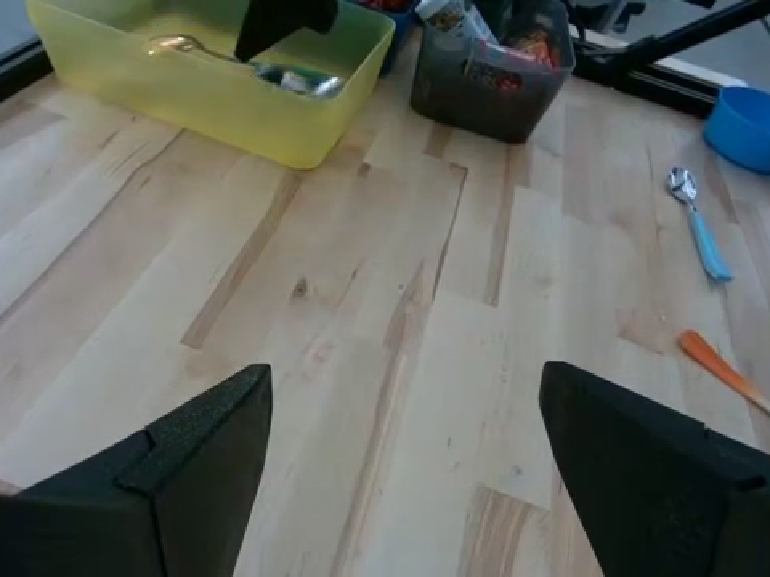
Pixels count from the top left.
Q1. If this photo were rotated a quarter turn anticlockwise, which part would the blue handle end up in, top or bottom?
A1. Top.

Q2. Coming at the blue handle from the side nearest the gripper: is that from the right or left in the image?
A2. Left.

